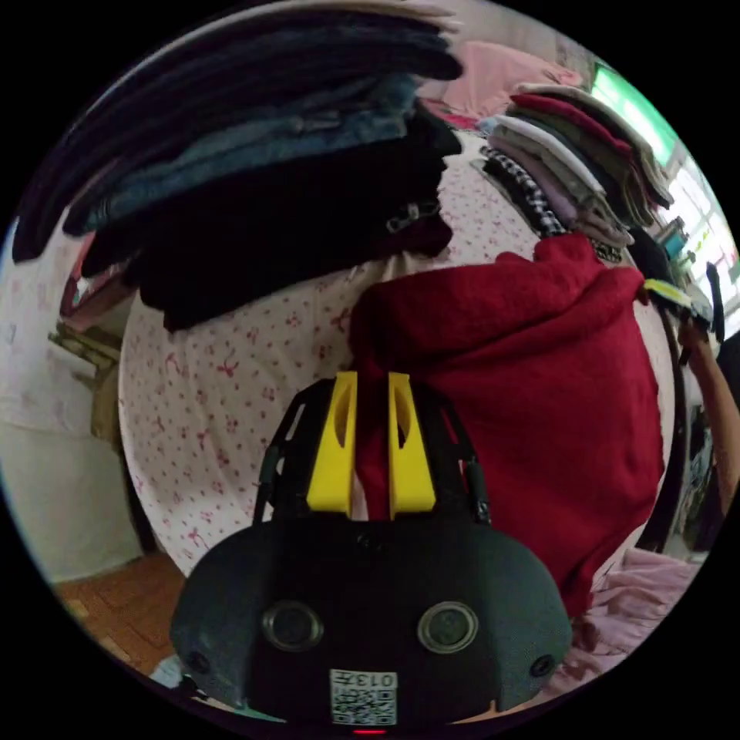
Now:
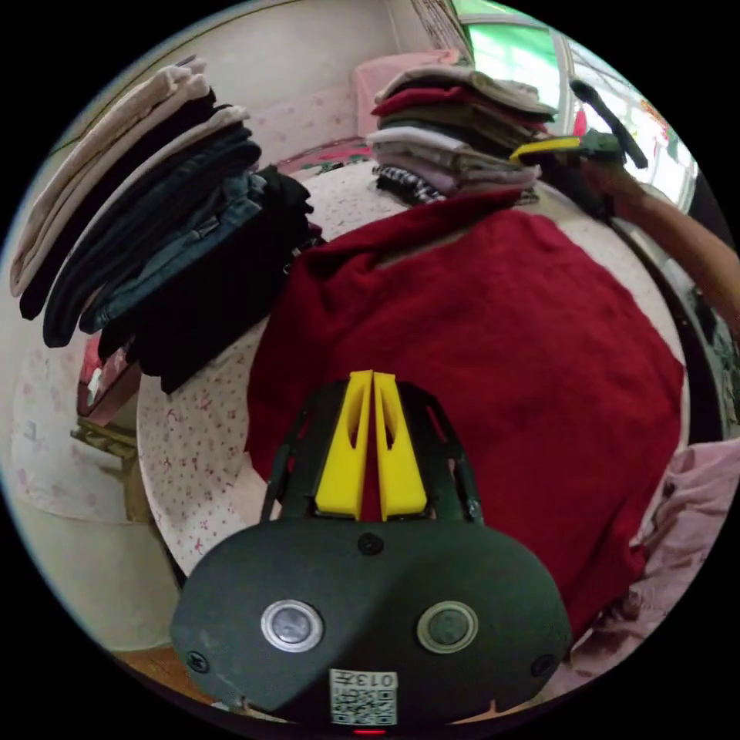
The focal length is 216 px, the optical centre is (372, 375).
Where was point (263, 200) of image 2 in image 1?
[408, 126]
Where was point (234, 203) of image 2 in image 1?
[377, 110]
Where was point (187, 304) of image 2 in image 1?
[240, 223]
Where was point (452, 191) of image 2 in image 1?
[570, 222]
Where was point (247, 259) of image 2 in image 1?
[353, 190]
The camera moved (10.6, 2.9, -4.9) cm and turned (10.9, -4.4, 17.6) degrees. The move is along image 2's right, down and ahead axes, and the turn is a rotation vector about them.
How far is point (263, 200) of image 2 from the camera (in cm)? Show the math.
Match in image 1: (408, 126)
Lens distortion: too large to triangulate
Depth by eye ≈ 18.0 cm
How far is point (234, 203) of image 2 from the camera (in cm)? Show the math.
Match in image 1: (377, 110)
Lens distortion: too large to triangulate
Depth by eye ≈ 16.1 cm
